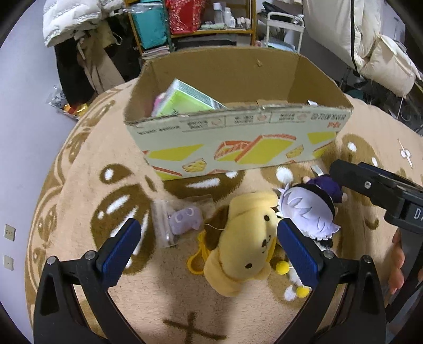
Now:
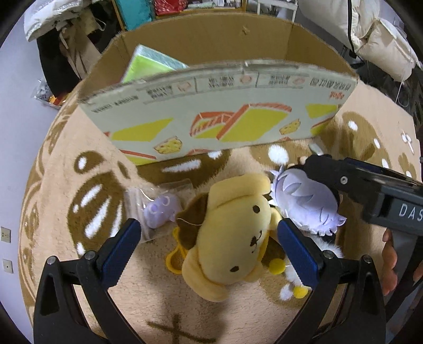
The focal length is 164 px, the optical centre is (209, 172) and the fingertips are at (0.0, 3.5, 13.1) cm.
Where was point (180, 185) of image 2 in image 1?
[202, 199]
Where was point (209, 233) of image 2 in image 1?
[229, 236]
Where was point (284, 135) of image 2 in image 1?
[290, 158]
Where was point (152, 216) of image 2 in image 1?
[177, 224]
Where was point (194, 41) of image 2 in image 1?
[214, 70]
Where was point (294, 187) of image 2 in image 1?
[297, 201]
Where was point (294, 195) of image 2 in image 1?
[296, 207]
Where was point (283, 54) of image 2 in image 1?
[290, 82]
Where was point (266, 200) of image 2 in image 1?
[274, 211]
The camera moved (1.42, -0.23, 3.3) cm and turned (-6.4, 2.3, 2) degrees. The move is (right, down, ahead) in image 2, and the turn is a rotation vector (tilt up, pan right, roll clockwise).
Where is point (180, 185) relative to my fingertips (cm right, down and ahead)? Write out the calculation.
Same point in image 1: (202, 199)
Lens distortion: small
Corrected for the turn = (202, 199) rotated by (6.4, -2.3, -2) degrees = (196, 181)
Parallax in x = 196 - 180 = 16 px
Pixels from centre = 196 - 209 = -13 px
Depth = (focal length * move right - pixels from centre * move ahead) / parallax = (164 * 1.42 - (-13) * 3.3) / 16 = (232.88 - (-42.9)) / 16 = 275.78 / 16 = 17.2 cm
Right of the camera = (x - centre x) * depth / focal length = (180 - 209) * 17.2 / 164 = -3.0 cm
Down from the camera = (y - centre y) * depth / focal length = (185 - 172) * 17.2 / 164 = 1.4 cm
From the fingertips = (right, down, depth) - fingertips = (-3.0, 1.4, 17.2) - (0.0, 3.5, 13.1) = (-3.0, -2.1, 4.1) cm
If I closed now, would that point be between the fingertips? no
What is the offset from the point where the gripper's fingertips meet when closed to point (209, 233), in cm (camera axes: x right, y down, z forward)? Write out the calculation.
Same point in image 1: (229, 236)
Lens distortion: small
Corrected for the turn = (229, 236) rotated by (6.4, -2.3, -2) degrees = (224, 215)
Parallax in y = 215 - 233 = -18 px
Pixels from centre = 215 - 172 = 43 px
Depth = (focal length * move down - pixels from centre * move ahead) / parallax = (164 * (-0.23) - 43 * 3.3) / (-18) = (-37.72 - 141.9) / (-18) = -179.62 / (-18) = 10.0 cm
Right of the camera ~ 0.0 cm
Down from the camera ~ 3.9 cm
From the fingertips = (right, down, depth) - fingertips = (0.0, 3.9, 10.0) - (0.0, 3.5, 13.1) = (0.0, 0.4, -3.1) cm
If I closed now, would that point be between the fingertips? maybe
